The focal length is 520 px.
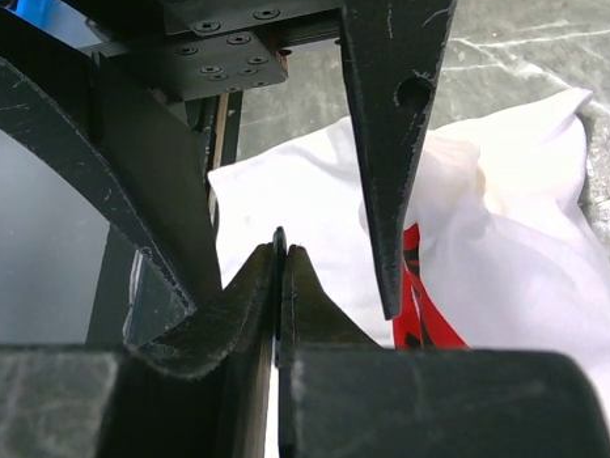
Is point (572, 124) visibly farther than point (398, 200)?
Yes

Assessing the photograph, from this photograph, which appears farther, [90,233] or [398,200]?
[90,233]

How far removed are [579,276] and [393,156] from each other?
0.479 feet

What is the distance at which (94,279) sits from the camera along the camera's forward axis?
514 millimetres

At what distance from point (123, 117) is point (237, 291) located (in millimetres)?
58

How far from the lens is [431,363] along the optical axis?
3.4 cm

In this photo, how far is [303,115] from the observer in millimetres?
465

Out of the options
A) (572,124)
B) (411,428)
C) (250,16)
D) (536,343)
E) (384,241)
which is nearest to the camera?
(411,428)

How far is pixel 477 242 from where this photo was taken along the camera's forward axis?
203 mm

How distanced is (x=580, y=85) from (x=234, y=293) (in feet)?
1.10

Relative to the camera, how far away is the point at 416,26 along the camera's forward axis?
0.09 m

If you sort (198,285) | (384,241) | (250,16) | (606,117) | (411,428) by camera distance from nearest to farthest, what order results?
(411,428), (250,16), (384,241), (198,285), (606,117)

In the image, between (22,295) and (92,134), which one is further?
(22,295)

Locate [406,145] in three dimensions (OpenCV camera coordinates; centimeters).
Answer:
(2.3, -1.9, 11.5)

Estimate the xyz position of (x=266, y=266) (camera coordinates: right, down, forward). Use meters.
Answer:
(-0.009, 0.009, 0.125)

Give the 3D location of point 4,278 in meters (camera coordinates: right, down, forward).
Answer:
(-0.349, 0.057, 0.594)

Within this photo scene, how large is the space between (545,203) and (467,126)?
0.14 metres

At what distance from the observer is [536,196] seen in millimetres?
261

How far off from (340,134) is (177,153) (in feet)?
0.79

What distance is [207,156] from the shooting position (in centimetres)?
50.5

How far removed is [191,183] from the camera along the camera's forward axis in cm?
16.7

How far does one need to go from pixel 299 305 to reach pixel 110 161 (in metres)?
0.06

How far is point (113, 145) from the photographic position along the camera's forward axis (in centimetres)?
12.3
